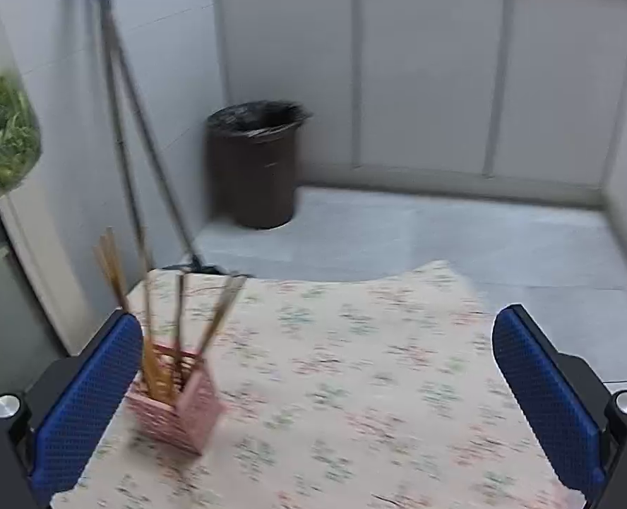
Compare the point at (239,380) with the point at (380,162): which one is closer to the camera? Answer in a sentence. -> The point at (239,380) is in front.
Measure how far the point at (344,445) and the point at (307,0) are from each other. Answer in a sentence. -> My estimate is 1.054 meters.
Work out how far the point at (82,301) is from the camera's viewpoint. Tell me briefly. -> 0.587 meters or so.
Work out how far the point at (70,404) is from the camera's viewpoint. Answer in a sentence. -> It's about 0.078 meters away.
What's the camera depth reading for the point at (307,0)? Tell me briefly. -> Around 1.017 meters.
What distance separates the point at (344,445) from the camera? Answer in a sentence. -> That's 0.439 meters.
